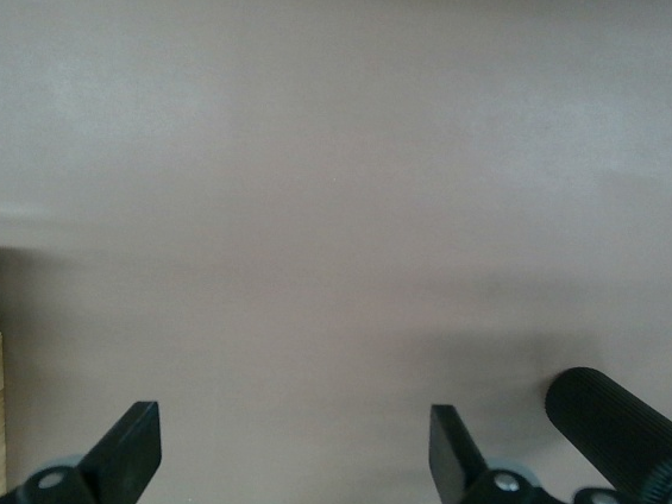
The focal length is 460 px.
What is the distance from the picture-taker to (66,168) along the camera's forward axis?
52.8 cm

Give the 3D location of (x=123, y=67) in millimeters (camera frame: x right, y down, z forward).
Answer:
(-241, -210, 513)

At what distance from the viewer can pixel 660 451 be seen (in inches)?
17.56

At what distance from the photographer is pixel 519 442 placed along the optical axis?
2.050ft

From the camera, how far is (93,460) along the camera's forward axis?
115mm

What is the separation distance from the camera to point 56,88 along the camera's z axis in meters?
0.513

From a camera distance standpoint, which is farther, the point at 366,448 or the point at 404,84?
the point at 366,448

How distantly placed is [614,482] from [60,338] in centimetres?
65.4

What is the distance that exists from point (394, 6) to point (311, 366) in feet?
1.451

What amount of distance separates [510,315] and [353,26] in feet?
1.318

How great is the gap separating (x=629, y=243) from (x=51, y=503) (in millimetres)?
656

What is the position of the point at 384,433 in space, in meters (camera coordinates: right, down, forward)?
(0.064, 0.240, 0.610)

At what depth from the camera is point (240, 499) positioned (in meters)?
0.615

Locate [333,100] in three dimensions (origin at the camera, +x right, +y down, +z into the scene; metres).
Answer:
(-0.003, -0.176, 0.533)

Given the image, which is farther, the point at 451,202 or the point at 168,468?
the point at 168,468

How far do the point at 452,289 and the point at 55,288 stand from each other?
19.24 inches

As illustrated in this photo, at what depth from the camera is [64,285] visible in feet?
1.811

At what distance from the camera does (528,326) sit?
1.955ft

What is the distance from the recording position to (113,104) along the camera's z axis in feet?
1.702

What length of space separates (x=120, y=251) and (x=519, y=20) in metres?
0.543

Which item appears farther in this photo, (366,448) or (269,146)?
(366,448)
